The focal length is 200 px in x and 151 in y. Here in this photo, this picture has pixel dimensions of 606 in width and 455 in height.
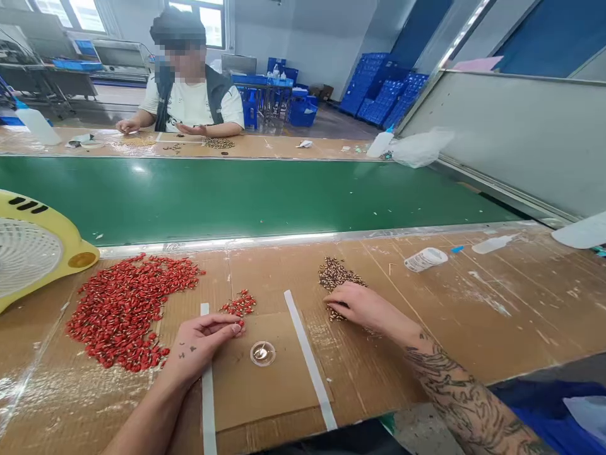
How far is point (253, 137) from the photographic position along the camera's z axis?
1116mm

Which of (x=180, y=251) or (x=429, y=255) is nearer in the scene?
(x=180, y=251)

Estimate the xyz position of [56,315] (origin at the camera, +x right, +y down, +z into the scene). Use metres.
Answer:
(-0.439, 0.209, 0.273)

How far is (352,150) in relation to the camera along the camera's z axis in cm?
119.8

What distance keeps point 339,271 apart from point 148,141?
3.697 ft

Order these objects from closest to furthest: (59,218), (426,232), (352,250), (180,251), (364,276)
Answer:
1. (59,218)
2. (180,251)
3. (364,276)
4. (352,250)
5. (426,232)

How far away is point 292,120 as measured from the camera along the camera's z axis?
11.604ft

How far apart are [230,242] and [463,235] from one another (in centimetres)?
76.0

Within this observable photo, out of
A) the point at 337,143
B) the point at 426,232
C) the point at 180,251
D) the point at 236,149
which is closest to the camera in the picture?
the point at 180,251

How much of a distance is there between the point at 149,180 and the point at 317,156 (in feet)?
3.064

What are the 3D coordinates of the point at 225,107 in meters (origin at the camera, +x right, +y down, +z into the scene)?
(-0.420, -0.859, 0.999)

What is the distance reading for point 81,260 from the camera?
31.3 cm

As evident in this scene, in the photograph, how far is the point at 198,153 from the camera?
2.737 feet

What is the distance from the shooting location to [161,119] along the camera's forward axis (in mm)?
972

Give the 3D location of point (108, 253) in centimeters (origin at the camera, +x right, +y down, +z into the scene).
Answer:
(-44.2, 8.1, 37.4)

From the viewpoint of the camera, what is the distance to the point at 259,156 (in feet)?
3.063

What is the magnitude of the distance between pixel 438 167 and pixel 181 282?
56.72 inches

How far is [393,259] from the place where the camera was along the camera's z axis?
23.19 inches

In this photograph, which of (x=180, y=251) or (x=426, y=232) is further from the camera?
(x=426, y=232)

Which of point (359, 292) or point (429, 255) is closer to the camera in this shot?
point (359, 292)

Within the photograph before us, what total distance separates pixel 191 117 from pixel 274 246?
1134mm

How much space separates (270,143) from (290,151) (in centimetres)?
15.5

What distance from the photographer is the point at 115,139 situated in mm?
774
